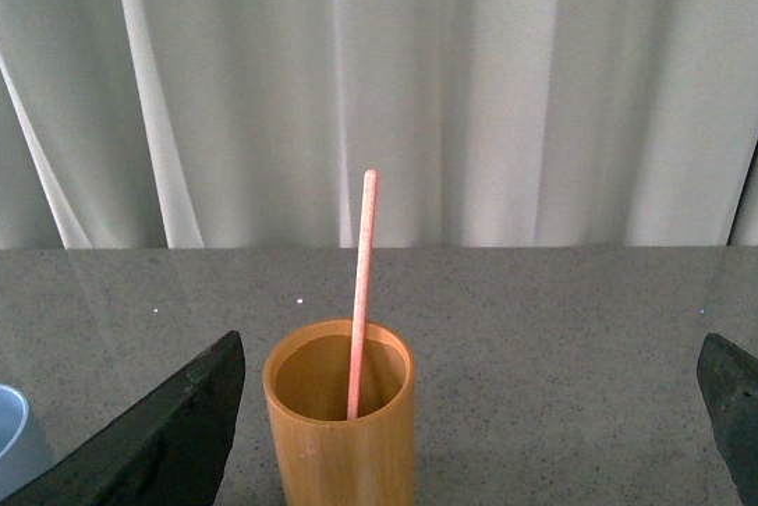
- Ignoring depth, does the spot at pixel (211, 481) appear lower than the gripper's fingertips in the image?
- yes
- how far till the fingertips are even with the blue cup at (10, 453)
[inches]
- roughly 4.4 in
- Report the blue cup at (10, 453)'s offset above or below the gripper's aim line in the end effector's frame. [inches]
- 7.0 in down
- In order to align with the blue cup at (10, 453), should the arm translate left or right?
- left
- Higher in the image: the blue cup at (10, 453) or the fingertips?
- the fingertips
